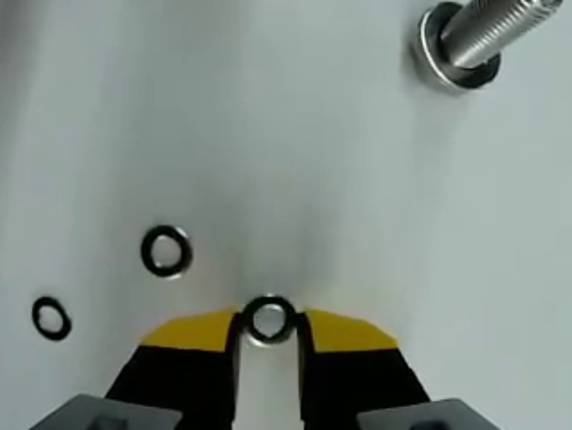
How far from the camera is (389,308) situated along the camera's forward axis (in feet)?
0.453

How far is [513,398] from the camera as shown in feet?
0.478

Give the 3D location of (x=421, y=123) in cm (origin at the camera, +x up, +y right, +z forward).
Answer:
(3.3, 5.3, 13.7)

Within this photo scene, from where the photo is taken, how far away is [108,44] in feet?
0.415

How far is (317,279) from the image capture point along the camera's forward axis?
13.6cm

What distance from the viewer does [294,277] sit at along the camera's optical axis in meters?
0.135

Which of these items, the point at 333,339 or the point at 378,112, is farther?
the point at 378,112

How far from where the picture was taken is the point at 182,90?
0.129 m

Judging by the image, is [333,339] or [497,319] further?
[497,319]

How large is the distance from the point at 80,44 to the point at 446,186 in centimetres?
15.6

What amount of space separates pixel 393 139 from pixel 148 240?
9.6cm

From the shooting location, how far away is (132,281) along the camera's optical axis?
5.13 inches

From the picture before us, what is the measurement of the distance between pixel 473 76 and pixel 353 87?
46 mm

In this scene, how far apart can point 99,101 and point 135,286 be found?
7.1 cm

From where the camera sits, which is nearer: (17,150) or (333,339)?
(333,339)

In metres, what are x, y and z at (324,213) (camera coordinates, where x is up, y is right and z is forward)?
(0.000, 0.014, 0.135)

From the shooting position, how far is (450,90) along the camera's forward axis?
0.452ft

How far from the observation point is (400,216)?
137 mm

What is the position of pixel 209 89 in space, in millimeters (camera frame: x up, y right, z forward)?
(45, -27, 130)

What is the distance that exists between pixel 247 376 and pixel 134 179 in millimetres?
85

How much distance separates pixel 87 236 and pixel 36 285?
0.033 metres
